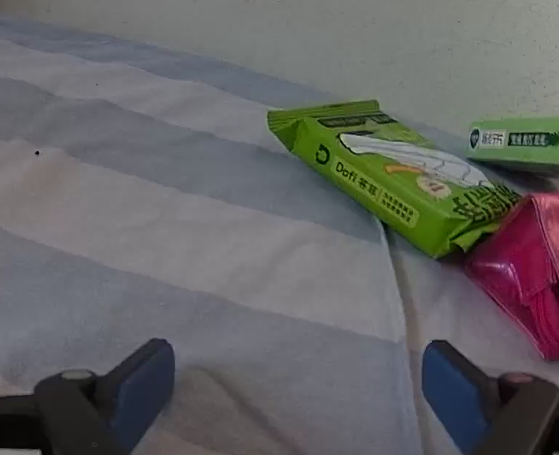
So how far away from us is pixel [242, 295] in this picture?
19 centimeters

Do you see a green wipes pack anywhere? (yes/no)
yes

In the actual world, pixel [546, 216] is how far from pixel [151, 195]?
16 centimeters

